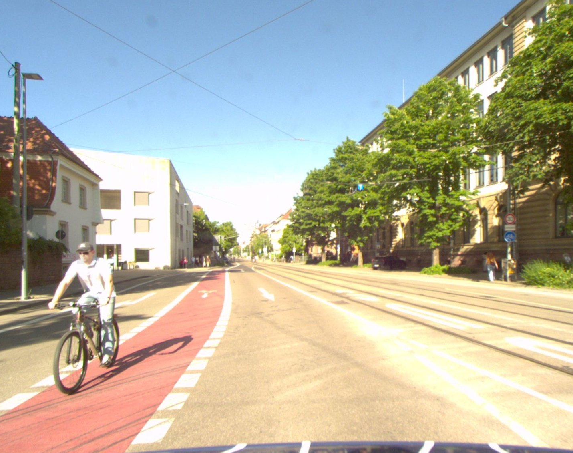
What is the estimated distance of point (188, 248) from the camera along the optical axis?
210ft

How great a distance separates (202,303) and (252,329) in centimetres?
563

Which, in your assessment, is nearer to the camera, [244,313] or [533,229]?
[244,313]

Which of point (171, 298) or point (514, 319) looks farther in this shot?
point (171, 298)

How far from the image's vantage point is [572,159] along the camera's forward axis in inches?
598

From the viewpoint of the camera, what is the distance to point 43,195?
76.3 feet

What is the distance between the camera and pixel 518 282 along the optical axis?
19.0 meters

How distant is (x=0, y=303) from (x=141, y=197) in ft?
111

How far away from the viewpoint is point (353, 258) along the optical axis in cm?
6518

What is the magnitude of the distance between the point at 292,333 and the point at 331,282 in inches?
529

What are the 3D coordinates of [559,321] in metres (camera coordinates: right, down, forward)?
(6.60, 2.28, 8.22)

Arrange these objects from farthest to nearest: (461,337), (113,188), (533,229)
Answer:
(113,188) > (533,229) > (461,337)

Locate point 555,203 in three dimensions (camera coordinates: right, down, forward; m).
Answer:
(17.77, -1.47, 23.19)

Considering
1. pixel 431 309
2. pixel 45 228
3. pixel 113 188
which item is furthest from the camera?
pixel 113 188

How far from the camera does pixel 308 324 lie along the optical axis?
875cm

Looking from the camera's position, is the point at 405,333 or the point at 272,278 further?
the point at 272,278

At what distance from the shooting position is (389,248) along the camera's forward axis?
4809 cm

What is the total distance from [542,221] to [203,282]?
2302cm

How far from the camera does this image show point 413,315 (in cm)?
960

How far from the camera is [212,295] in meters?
15.6

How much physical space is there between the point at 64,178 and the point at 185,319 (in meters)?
20.6

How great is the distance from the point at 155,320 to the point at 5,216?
36.8ft

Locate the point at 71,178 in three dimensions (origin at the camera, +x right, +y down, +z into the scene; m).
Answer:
(-14.99, -3.26, 27.05)
